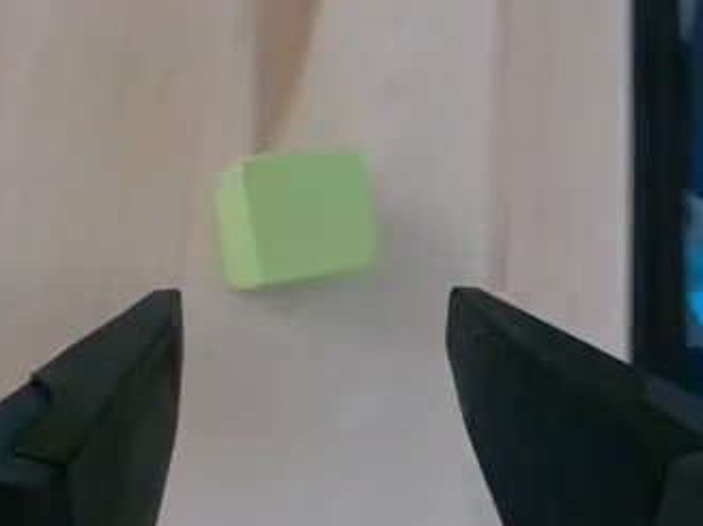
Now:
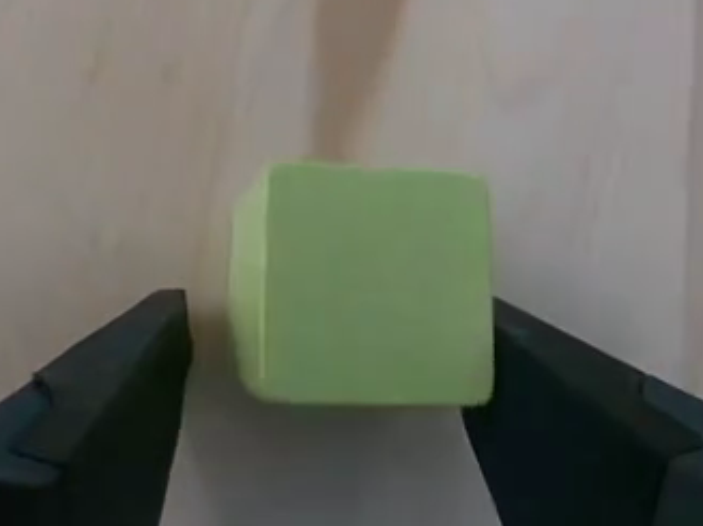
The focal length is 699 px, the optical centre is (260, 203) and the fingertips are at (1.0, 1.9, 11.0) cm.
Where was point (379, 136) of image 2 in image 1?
[301, 124]
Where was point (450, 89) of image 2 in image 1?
[344, 90]
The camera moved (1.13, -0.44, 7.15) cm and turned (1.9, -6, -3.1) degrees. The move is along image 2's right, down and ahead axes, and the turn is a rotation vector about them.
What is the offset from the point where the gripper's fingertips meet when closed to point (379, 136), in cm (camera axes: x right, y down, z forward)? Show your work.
In image 1: (301, 124)
Lens distortion: small, but there's too little parallax to triangulate reliably
Depth by eye ≈ 12.3 cm
Right of the camera = (x − centre x) × depth / focal length = (379 − 260) × 12.3 / 699 = 2.1 cm
Down from the camera = (y − centre y) × depth / focal length = (136 − 203) × 12.3 / 699 = -1.2 cm
Offset = (right, down, depth) − fingertips = (2.1, -1.2, 12.3) − (1.0, 1.9, 11.0) = (1.1, -3.1, 1.3) cm
Would closing now pinch that exact spot? no
